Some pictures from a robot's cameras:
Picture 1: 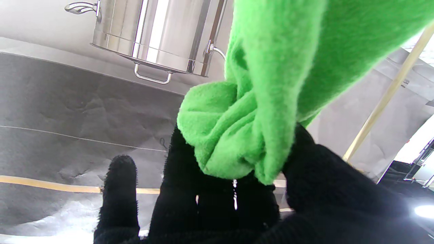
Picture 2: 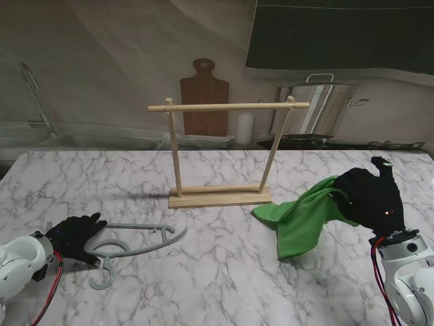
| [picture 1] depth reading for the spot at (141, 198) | 0.570 meters |
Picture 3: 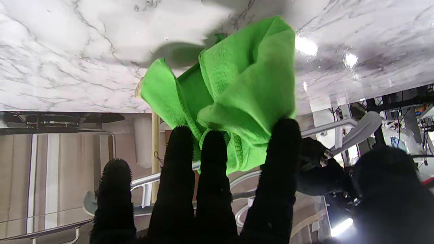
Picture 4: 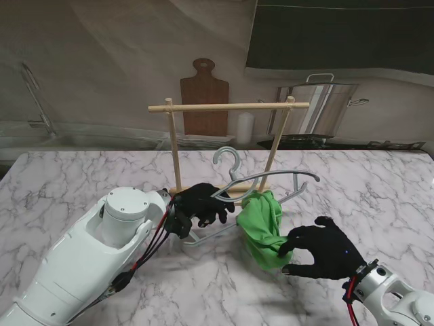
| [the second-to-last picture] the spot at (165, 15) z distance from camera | 0.194 meters |
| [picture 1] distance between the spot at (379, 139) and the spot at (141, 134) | 1.151 meters |
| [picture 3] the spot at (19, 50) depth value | 0.214 meters |
